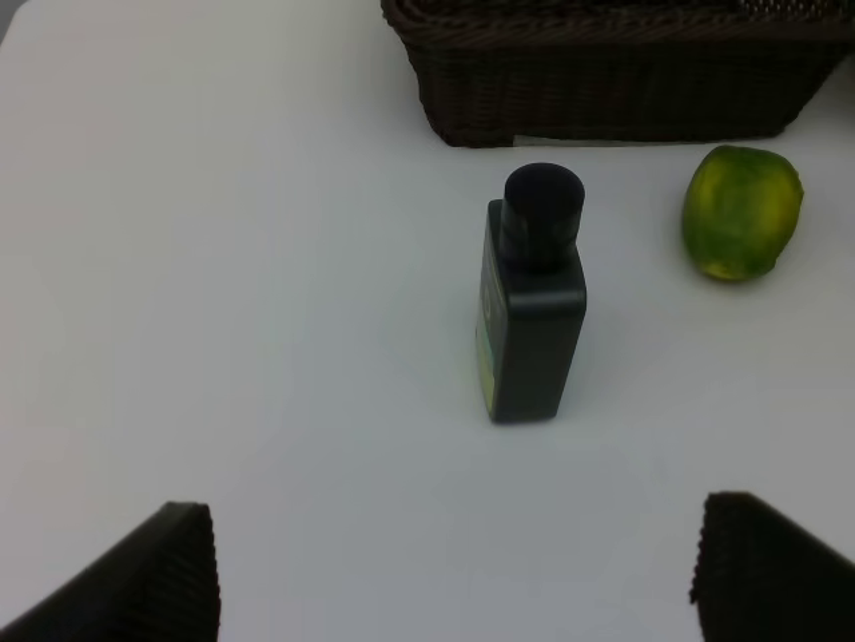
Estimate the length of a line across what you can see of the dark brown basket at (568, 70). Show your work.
Physical span ~ 24.2 cm
Edges: (417, 73), (828, 73)
Span in pixels = 828 - 417 = 411 px
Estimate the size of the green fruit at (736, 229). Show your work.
Physical span ~ 7.5 cm
Edges: (726, 279), (754, 149)
Span in pixels = sqrt((754 - 726)**2 + (279 - 149)**2) = 133 px
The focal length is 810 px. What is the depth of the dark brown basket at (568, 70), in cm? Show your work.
Distance from the camera = focal length * physical span / span in pixels = 810 * 24.2 / 411 = 47.7 cm
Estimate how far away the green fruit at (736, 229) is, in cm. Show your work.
Distance from the camera = focal length * physical span / span in pixels = 810 * 7.5 / 133 = 45.7 cm
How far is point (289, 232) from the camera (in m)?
0.488
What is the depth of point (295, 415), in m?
0.413
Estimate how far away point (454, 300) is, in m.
0.460
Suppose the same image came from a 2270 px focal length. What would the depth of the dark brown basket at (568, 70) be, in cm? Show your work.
Distance from the camera = focal length * physical span / span in pixels = 2270 * 24.2 / 411 = 133.7 cm
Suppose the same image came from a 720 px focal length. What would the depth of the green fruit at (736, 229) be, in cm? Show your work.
Distance from the camera = focal length * physical span / span in pixels = 720 * 7.5 / 133 = 40.6 cm
